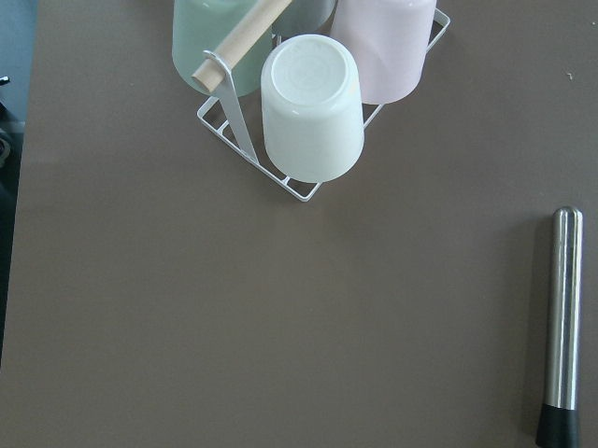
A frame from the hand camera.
please estimate depth for the steel muddler at (562,327)
(in m) Answer: About 0.371 metres.
Has the point at (276,155) got more than 0.1 metres of space between it and the camera? Answer: yes
Using depth, how far is the point at (544,33) from the steel muddler at (562,327), in m? Answer: It's about 0.286 metres.
What distance separates the point at (544,33) from the camera, in m? Answer: 0.430 metres from the camera.
